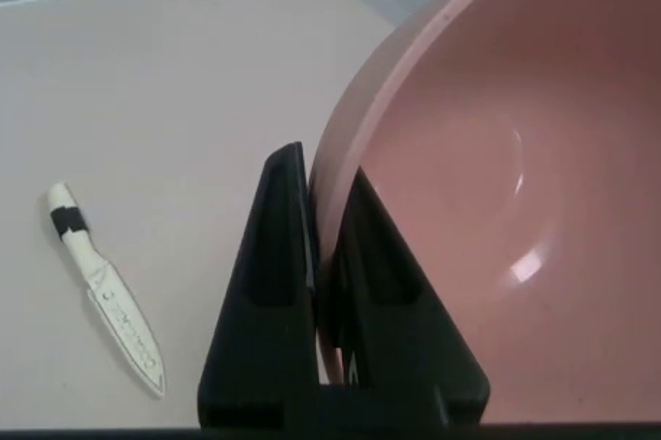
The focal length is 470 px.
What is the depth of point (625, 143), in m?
0.153
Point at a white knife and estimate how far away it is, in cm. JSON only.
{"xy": [106, 287], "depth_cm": 37.0}
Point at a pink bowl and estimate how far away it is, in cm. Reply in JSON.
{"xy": [539, 195], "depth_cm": 16.1}
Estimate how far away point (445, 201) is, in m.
0.155
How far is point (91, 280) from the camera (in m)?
0.371
